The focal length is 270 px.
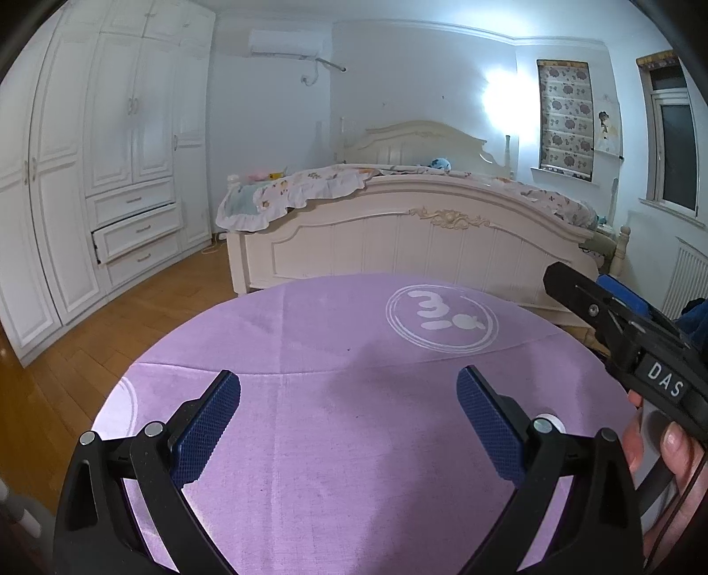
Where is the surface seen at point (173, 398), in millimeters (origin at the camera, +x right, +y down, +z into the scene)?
(-163, 96, 204)

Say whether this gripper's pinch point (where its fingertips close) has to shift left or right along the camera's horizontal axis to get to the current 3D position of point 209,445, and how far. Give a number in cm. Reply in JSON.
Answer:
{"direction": "left", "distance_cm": 4.8}

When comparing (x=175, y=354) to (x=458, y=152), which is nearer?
(x=175, y=354)

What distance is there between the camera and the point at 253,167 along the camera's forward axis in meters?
2.538

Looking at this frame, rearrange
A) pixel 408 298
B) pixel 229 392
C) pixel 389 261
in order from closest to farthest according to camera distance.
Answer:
pixel 229 392 < pixel 408 298 < pixel 389 261

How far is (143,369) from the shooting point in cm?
22.4

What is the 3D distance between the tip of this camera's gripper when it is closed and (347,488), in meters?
0.099

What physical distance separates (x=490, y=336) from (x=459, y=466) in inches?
7.52

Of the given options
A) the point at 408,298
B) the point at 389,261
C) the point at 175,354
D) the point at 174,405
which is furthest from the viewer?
the point at 389,261

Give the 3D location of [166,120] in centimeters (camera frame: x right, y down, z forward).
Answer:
(-154.3, -149.4, 155.7)

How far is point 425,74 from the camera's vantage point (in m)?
2.194

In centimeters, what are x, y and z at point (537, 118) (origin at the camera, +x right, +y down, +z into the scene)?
(209.7, -196.1, 196.1)

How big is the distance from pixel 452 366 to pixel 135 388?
33.2 centimetres

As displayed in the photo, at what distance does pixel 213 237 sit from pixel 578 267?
116.63 inches

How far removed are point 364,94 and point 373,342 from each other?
3.228m

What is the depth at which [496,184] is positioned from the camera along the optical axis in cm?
89.0

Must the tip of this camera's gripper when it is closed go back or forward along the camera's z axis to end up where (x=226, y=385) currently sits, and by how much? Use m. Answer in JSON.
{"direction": "back", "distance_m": 0.034}

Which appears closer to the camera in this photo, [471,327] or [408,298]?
[471,327]

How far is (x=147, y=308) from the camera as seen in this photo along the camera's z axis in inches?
55.32

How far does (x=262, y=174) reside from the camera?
2.524m

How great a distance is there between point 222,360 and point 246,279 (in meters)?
1.122

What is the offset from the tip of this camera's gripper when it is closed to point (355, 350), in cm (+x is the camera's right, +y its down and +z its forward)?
(0.8, 2.4, 15.7)

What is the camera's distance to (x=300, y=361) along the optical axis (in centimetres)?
27.1

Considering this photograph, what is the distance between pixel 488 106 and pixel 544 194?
2.204 metres

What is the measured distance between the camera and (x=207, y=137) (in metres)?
2.131

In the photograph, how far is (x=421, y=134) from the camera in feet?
8.261
